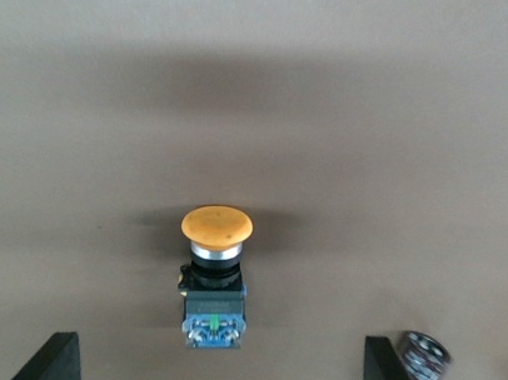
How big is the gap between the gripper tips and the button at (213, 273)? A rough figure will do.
0.10 metres
